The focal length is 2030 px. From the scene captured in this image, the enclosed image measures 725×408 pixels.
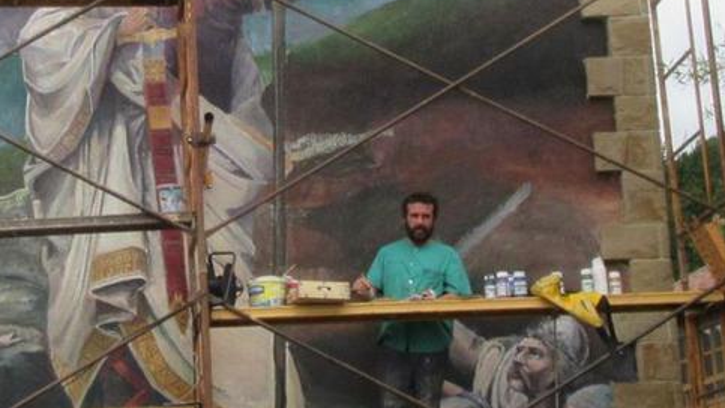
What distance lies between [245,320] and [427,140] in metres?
2.08

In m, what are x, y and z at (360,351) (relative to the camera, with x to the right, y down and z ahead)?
(-0.01, 0.88, 12.07)

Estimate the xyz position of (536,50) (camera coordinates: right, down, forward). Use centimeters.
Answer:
(107, -95, 1256)

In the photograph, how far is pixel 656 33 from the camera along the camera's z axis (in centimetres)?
1251

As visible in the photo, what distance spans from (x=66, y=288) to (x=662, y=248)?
3591 mm

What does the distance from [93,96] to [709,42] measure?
3.70 m

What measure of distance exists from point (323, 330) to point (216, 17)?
2031mm

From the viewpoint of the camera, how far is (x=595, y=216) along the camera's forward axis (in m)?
12.4

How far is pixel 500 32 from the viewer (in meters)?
12.6

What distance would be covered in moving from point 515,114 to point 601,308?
4.08 feet

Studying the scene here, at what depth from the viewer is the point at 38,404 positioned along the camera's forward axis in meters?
11.8

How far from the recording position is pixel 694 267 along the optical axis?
43.0 meters

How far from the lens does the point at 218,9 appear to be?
40.5 feet

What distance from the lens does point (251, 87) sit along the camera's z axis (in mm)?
12318

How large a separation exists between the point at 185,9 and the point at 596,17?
282cm

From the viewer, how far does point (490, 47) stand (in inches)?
495

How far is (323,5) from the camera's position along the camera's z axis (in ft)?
40.9

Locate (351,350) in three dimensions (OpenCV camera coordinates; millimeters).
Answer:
(-64, 868, 12064)
